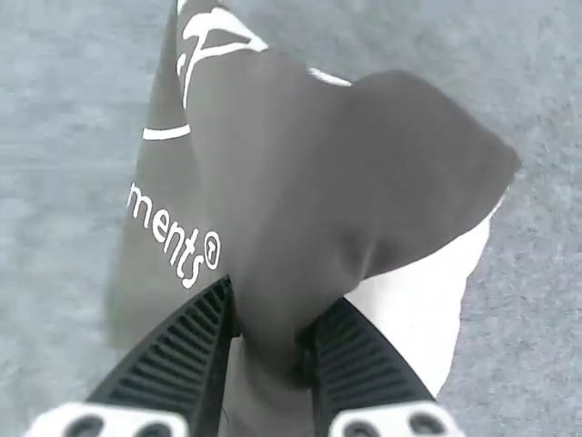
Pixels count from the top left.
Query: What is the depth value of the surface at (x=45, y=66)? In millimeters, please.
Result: Approx. 249 mm.
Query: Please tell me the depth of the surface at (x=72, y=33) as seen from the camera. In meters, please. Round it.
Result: Approx. 0.25 m.
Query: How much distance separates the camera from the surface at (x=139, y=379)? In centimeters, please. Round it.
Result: Approx. 9 cm.
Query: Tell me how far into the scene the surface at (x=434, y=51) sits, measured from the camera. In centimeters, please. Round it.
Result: Approx. 29 cm.
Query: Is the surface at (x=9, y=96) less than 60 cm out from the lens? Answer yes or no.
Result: Yes.
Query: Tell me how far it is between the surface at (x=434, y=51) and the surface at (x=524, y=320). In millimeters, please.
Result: Approx. 202 mm.
